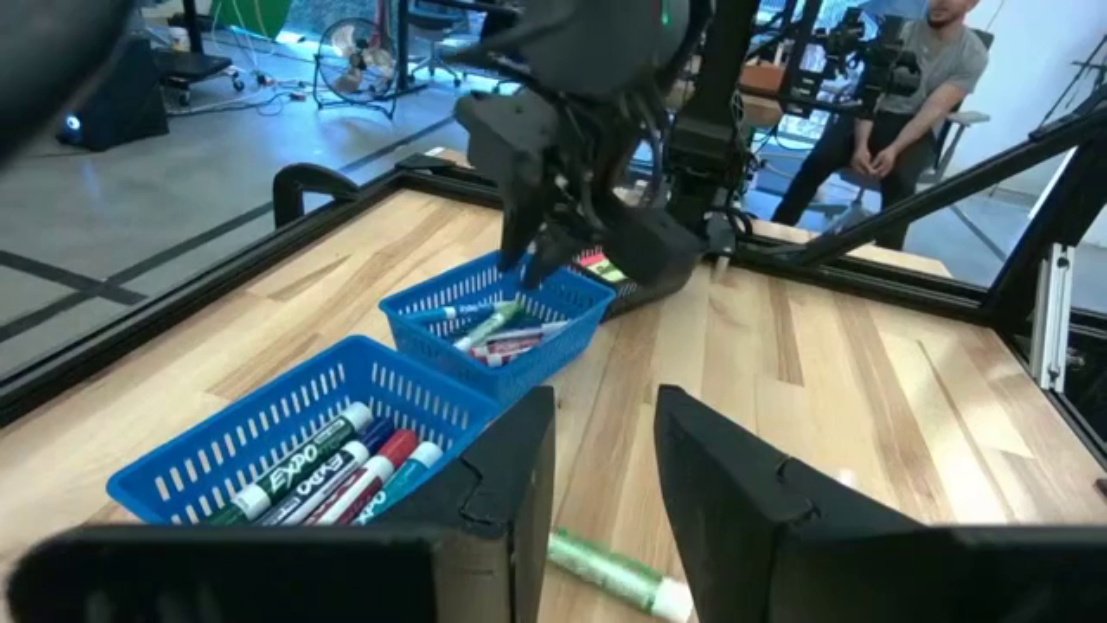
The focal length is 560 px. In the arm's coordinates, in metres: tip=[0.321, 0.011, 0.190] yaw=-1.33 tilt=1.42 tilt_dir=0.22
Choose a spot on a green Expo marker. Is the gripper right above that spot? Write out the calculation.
Green Expo marker: at (255, 499)
Where the gripper would land: below the picture
Gap right in the picture ≈ -0.151 m
Gap up in the picture ≈ 0.122 m
Picture right, in the arm's axes = (cos(yaw), sin(yaw)) = (cos(-1.33), sin(-1.33)) = (0.238, -0.971)
Picture up, in the arm's axes = (-sin(yaw), cos(yaw)) = (0.971, 0.238)
Move = gap right · picture right + gap up · picture up = -0.151 · (0.238, -0.971) + 0.122 · (0.971, 0.238) = (0.083, 0.176) m
New position = tip + move = (0.321, 0.011) + (0.083, 0.176) = (0.404, 0.187) m
Distance to move = √(0.083² + 0.176²) = 0.195 m
Lined up (within 0.02 m)? 0.195 ≥ 0.02, so no
